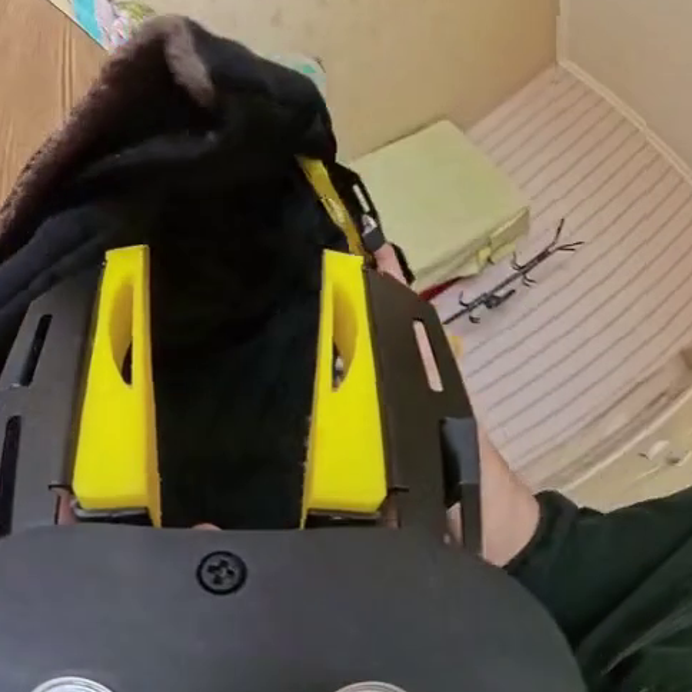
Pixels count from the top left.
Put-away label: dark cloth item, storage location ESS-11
Which is closer to the camera if you compare the green cushion at pixel [435, 202] and the spot at pixel [239, 5]? Format: JSON
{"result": "spot at pixel [239, 5]"}

Note to self: check how much farther the spot at pixel [516, 45] is from the camera than the spot at pixel [352, 9]. Use meters. A rough figure will do. Format: JSON
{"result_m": 0.7}

Tell me how far into the scene the spot at pixel [233, 3] sits, measured from the camera. Use meters. A rough figure will do. Format: JSON
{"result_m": 1.4}

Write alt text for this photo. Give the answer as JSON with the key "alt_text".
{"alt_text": "A gripper with yellow fingers at a dark cloth, with a pale green boxy item and a black hooked item in the background."}

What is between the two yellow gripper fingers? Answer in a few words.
Black fabric

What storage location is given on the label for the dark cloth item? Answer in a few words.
ESS-11

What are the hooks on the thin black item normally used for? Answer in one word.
Hanging

Report the depth value at the spot at pixel [401, 63]. Use meters. A rough figure will do. Format: JSON
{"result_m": 2.2}

